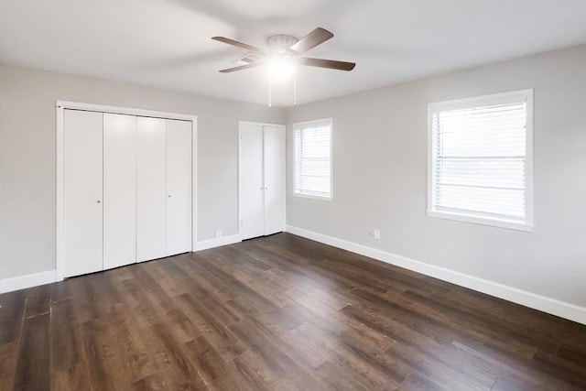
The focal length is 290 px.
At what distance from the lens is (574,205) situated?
105 inches

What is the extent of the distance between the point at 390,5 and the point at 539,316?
119 inches

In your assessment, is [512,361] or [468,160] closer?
[512,361]

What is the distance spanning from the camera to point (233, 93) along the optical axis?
4516 millimetres

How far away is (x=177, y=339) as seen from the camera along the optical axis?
239 centimetres

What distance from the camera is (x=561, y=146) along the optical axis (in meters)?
2.72

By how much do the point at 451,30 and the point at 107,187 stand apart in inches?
166

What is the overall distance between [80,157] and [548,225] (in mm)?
5242

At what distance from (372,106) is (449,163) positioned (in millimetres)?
1386

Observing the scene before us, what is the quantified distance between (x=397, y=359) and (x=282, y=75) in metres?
3.15

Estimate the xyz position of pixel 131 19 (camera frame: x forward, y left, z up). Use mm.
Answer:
(2225, 1227, 1335)

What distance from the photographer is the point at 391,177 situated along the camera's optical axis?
410cm

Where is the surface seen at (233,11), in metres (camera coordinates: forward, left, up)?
(2.10, 0.42, 1.32)

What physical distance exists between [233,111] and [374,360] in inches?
168

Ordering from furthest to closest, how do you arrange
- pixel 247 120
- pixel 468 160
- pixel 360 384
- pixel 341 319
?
1. pixel 247 120
2. pixel 468 160
3. pixel 341 319
4. pixel 360 384

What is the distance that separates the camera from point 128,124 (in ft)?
13.1

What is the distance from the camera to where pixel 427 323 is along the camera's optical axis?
261cm

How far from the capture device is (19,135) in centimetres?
326

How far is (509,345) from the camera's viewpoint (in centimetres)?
230

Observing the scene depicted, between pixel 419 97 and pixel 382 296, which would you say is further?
pixel 419 97

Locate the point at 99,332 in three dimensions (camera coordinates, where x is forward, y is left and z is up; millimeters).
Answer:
(2469, 1632, -1158)

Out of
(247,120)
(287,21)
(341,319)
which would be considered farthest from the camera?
(247,120)
